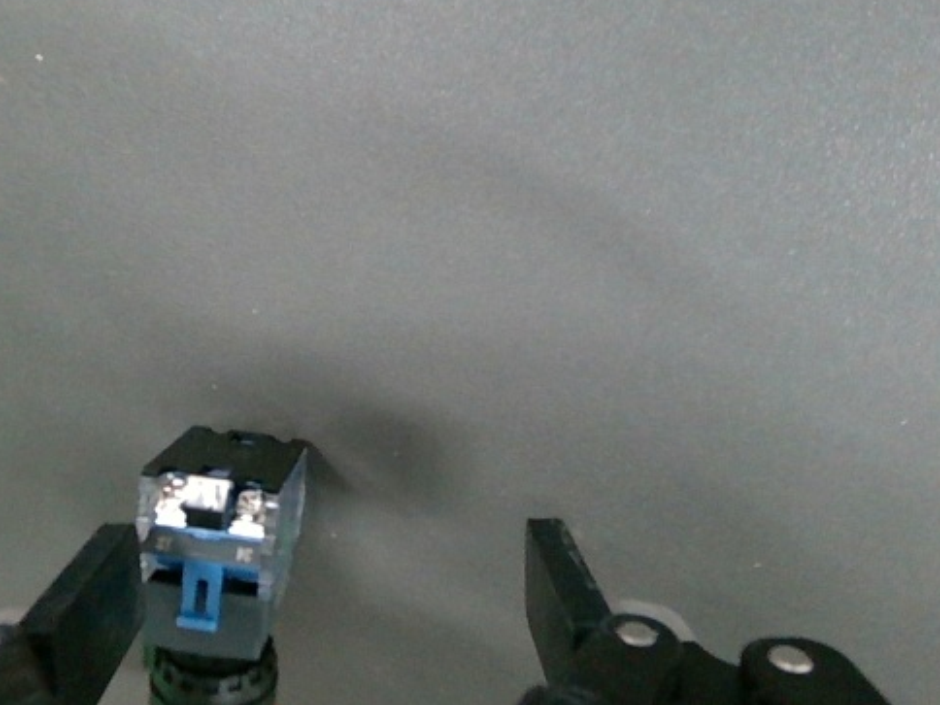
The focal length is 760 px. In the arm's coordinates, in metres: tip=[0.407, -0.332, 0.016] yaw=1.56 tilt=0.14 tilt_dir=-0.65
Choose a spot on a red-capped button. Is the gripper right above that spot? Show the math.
Red-capped button: at (214, 568)
Where the gripper would land: (350, 519)
Offset right in the picture: about -0.023 m
Offset up in the picture: about 0.008 m, after correcting for the viewing angle (in raw pixels, the point is below the landing spot)
Picture right, in the arm's axes = (cos(yaw), sin(yaw)) = (cos(1.56), sin(1.56)) = (0.011, 1.000)
Picture up, in the arm's axes = (-sin(yaw), cos(yaw)) = (-1.000, 0.011)
Move = offset right * picture right + offset up * picture up = -0.023 * (0.011, 1.000) + 0.008 * (-1.000, 0.011) = (-0.008, -0.023) m
New position = tip + move = (0.407, -0.332) + (-0.008, -0.023) = (0.399, -0.355) m
Length of the move = sqrt((-0.008)^2 + (-0.023)^2) = 0.024 m
Lined up (within 0.02 m)? 0.024 >= 0.02, so no
